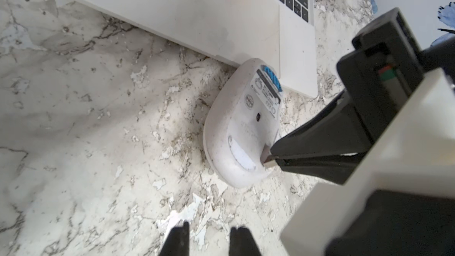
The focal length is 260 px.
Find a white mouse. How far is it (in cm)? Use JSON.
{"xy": [242, 120], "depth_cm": 18.8}
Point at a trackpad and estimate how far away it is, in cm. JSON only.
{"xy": [227, 18], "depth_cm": 23.4}
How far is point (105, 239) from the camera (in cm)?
14.8
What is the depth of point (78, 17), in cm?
15.2
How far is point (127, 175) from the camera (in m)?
0.16
